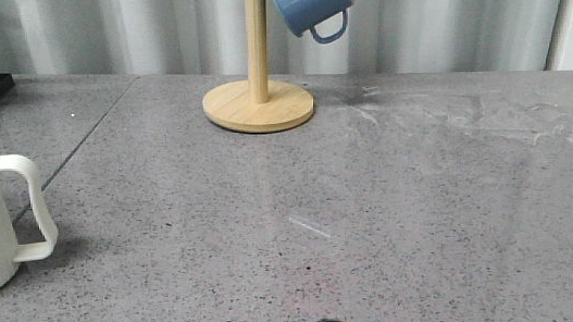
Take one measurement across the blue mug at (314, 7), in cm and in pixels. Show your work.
Actual size ≈ 7.1 cm
Edges: (277, 7), (348, 7)
Apparent size = 348 − 277 = 71 px
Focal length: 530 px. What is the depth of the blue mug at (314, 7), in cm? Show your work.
Distance from the camera = focal length × actual size ÷ apparent size = 530 × 7.1 ÷ 71 = 53.0 cm
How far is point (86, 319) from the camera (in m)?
0.339
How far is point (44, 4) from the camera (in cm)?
69.6
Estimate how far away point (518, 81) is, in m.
0.695
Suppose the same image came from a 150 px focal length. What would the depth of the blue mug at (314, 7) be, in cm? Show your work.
Distance from the camera = focal length × actual size ÷ apparent size = 150 × 7.1 ÷ 71 = 15.0 cm
